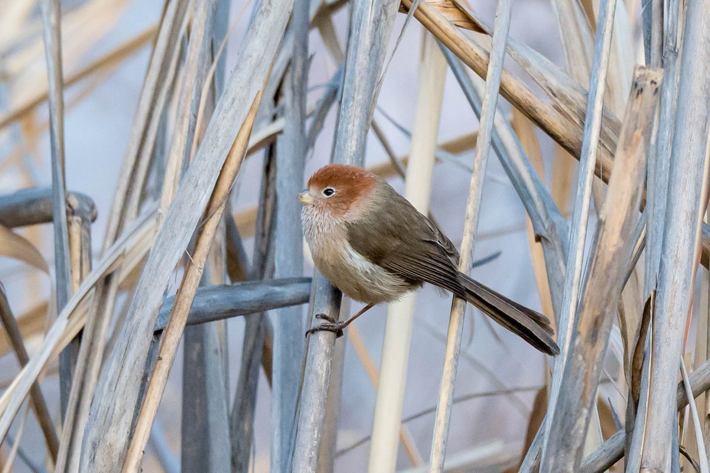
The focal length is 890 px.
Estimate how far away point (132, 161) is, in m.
0.33
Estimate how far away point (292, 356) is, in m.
0.33
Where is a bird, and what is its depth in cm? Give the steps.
Position in the image: (394, 251)
Endpoints: (298, 195), (558, 349)
Size in the image = √((558 − 298)² + (349 − 195)²) = 302 px
Physical size ≈ 12.0 cm
Depth = focal length × physical size ÷ size in the image = 890 × 12.0 ÷ 302 = 35.4 cm
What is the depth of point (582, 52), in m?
0.32
